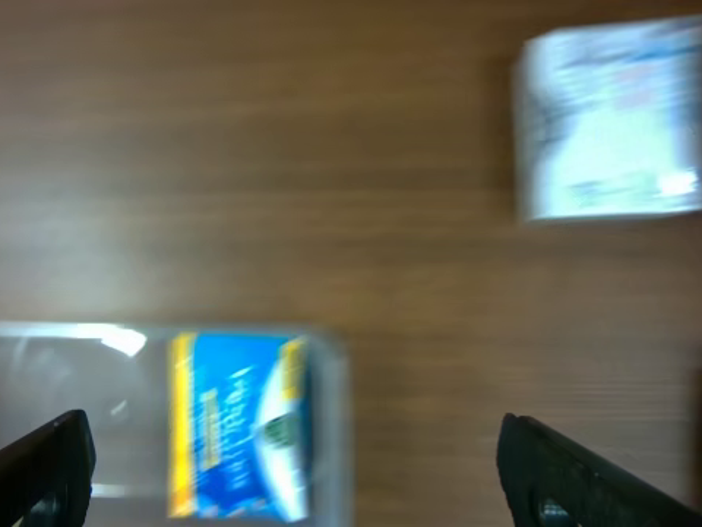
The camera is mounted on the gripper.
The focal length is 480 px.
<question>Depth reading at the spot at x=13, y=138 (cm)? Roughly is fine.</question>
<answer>roughly 33 cm</answer>
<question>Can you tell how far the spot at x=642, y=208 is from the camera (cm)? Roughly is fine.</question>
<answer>roughly 27 cm</answer>
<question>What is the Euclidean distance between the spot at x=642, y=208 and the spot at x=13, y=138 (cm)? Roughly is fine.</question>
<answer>roughly 41 cm</answer>
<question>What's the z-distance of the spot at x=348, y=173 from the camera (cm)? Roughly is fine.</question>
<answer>roughly 31 cm</answer>
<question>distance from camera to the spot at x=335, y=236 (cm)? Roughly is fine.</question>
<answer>roughly 31 cm</answer>
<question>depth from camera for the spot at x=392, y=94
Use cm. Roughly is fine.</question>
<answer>roughly 31 cm</answer>
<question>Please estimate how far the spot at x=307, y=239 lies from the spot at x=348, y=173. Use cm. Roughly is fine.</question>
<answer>roughly 5 cm</answer>
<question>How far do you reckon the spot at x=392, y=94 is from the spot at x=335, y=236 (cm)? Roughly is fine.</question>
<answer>roughly 10 cm</answer>
